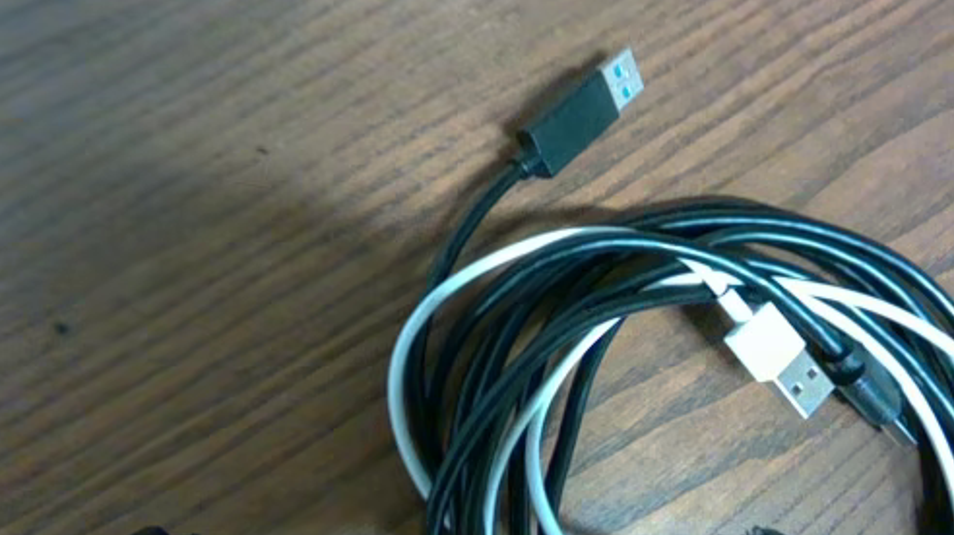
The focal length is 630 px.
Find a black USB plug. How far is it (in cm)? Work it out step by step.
Pixel: (576, 121)
Edge pixels: (566, 96), (599, 136)
Span in pixels = √((599 - 566)² + (136 - 96)²) = 52 px
Physical span ≈ 1.4 cm
Depth = focal length × physical span / span in pixels = 630 × 1.4 / 52 = 17.0 cm
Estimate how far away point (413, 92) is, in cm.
16.5
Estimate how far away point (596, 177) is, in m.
0.17
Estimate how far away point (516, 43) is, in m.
0.17
